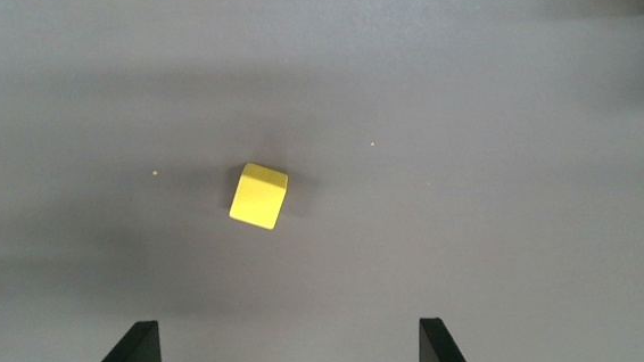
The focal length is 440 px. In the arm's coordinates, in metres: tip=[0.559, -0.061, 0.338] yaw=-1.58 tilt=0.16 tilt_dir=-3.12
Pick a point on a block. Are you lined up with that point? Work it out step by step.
Block: at (257, 195)
Spot straight below the gripper: (304, 137)
Gap right in the image: about -0.050 m
Gap up in the image: about -0.049 m
Image right, in the arm's axes = (cos(yaw), sin(yaw)) = (cos(-1.58), sin(-1.58)) = (-0.009, -1.000)
Image up, in the arm's axes = (-sin(yaw), cos(yaw)) = (1.000, -0.009)
Move = gap right * image right + gap up * image up = -0.050 * (-0.009, -1.000) + (-0.049) * (1.000, -0.009) = (-0.049, 0.050) m
Target = tip + move = (0.559, -0.061) + (-0.049, 0.050) = (0.510, -0.011) m
Length of the move = sqrt((-0.049)^2 + 0.050^2) = 0.070 m
Lined up (within 0.02 m)? 0.070 >= 0.02, so no
